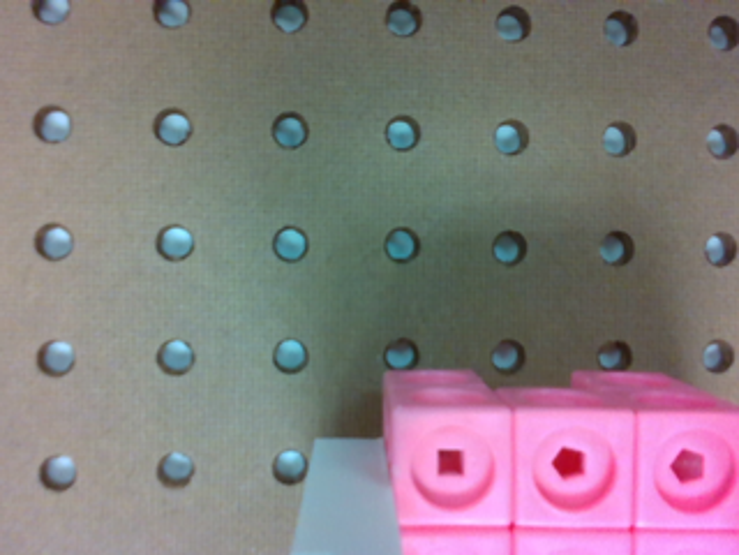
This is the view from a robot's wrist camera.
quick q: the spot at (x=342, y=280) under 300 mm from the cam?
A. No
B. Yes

B. Yes

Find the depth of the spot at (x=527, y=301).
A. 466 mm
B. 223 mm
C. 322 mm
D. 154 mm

D. 154 mm

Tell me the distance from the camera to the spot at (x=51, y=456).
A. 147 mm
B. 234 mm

A. 147 mm

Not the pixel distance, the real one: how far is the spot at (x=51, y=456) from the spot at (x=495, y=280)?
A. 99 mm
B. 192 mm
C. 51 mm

A. 99 mm

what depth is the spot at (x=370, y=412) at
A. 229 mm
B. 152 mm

B. 152 mm

